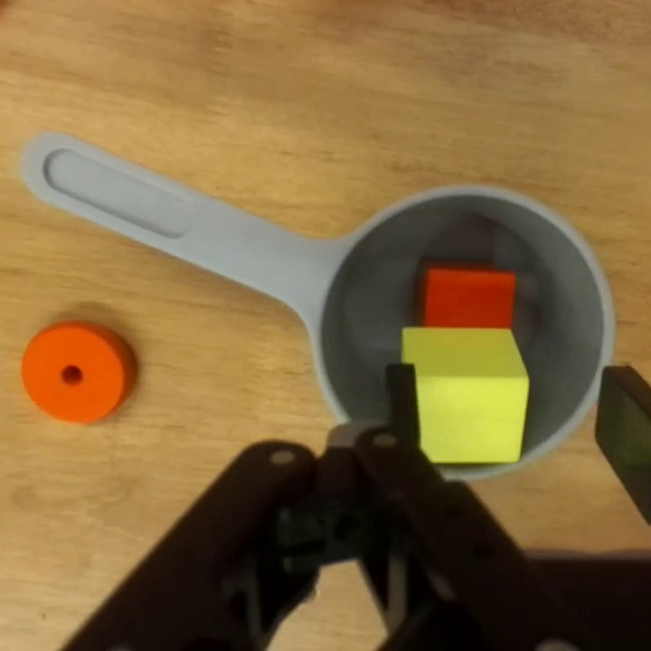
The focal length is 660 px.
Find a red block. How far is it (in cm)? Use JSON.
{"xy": [468, 298], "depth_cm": 20.8}
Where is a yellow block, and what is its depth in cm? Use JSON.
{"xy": [473, 418], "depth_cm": 18.7}
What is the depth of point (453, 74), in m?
0.228
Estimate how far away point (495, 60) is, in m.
0.227
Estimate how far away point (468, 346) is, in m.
0.198
